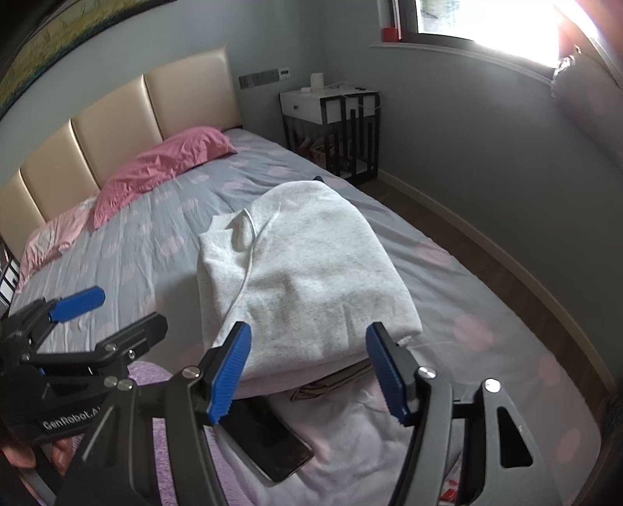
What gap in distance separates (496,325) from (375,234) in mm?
304

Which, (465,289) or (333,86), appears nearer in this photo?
(465,289)

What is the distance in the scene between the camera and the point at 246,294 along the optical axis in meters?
0.278

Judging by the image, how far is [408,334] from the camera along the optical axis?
24.2 cm

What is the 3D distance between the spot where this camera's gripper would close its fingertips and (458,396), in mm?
88

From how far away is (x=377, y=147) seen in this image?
135.7 centimetres

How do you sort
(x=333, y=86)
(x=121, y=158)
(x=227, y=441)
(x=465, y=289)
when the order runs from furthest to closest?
(x=333, y=86)
(x=121, y=158)
(x=465, y=289)
(x=227, y=441)

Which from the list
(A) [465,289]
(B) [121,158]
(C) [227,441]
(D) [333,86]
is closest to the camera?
(C) [227,441]

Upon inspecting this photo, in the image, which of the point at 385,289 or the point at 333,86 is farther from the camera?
the point at 333,86

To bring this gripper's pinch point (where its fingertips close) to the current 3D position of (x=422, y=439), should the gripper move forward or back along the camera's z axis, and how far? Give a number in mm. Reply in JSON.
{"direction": "back", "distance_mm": 83}

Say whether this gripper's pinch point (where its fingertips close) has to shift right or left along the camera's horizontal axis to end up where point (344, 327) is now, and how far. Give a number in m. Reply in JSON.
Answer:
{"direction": "right", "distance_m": 0.039}

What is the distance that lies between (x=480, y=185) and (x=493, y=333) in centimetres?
91.9

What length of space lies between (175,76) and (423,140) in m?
1.373

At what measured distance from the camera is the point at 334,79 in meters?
1.294

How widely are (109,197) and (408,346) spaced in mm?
1163

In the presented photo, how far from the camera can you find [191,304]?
1.316 ft

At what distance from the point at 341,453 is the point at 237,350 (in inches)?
9.60

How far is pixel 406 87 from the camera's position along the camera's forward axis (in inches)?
36.38

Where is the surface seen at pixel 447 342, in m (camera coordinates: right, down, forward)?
(0.213, 0.134, 0.297)

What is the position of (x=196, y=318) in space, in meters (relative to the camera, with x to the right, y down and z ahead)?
(-0.197, 0.114, 0.376)

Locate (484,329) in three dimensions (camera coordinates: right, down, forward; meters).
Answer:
(0.294, 0.123, 0.297)

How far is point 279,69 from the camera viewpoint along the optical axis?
1184 mm

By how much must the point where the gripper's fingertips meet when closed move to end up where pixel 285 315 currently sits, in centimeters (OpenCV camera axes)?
(-2.5, 3.2, 12.8)

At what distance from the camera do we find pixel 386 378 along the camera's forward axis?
0.087 m

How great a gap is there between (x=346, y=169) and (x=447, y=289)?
1.196 m

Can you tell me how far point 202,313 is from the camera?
0.292m

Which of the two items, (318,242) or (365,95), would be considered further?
(365,95)
